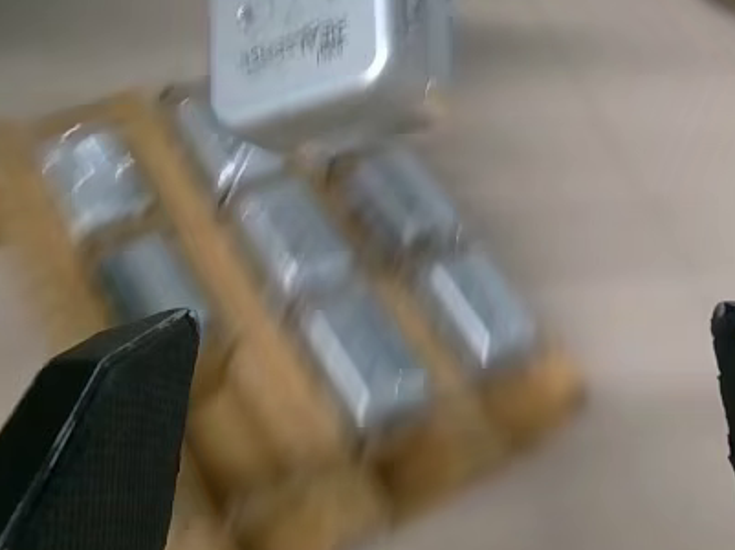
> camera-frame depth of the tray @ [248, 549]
It's roughly 19.4 centimeters from the lens.
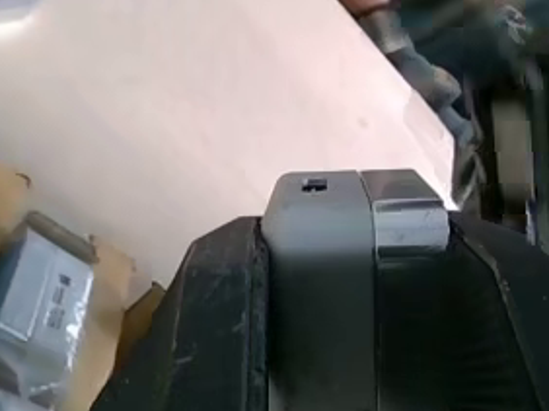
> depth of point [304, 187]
It's roughly 10.3 centimeters from the lens.
